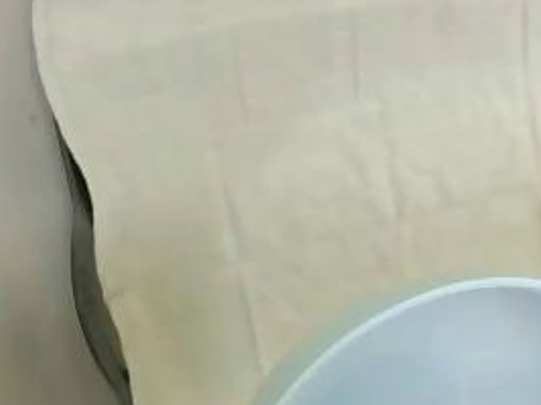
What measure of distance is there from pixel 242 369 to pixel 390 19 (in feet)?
0.78

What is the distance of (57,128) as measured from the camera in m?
0.41

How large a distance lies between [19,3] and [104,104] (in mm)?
90

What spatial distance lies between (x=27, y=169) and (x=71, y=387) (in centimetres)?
13.6

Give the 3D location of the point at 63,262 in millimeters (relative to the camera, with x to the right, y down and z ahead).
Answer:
(-123, 35, 428)

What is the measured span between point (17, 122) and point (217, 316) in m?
0.17

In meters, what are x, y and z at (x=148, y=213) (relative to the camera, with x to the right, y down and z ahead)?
(-0.070, 0.006, 0.423)

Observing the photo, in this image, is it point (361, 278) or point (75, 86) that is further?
point (361, 278)

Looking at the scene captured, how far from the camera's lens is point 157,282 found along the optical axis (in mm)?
424

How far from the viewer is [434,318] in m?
0.15

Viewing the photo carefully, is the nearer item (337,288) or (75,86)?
(75,86)

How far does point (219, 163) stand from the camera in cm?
43.8

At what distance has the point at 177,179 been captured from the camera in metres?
0.43

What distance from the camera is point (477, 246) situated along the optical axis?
0.48 m

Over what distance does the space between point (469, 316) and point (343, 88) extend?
31.5 cm

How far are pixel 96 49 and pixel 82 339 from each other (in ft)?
0.57

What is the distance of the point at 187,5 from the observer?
1.444 feet

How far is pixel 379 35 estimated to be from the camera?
45.4cm

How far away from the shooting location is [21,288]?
422mm

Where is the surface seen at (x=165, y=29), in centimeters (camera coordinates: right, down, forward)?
(-6.0, -10.2, 42.2)
